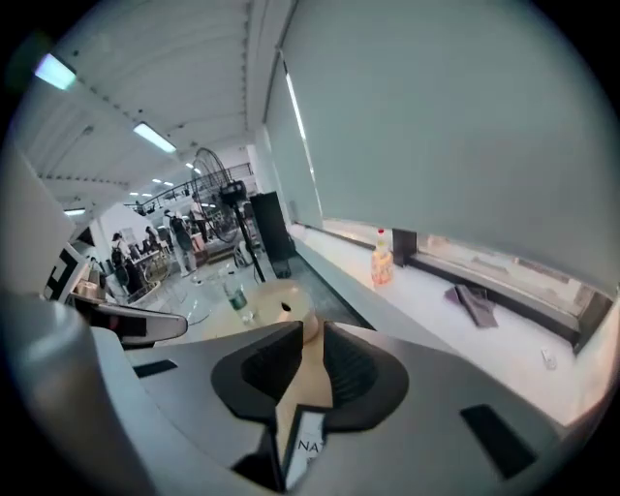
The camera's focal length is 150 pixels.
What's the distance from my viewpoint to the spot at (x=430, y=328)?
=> 16.1 inches or so.
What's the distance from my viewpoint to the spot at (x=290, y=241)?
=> 104.2 inches or so.
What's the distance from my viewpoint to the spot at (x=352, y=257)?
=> 43.3 inches or so.
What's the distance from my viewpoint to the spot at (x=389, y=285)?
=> 27.4 inches or so.
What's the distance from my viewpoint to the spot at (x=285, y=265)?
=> 83.9 inches or so.
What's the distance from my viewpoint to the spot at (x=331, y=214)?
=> 55.8 inches or so.
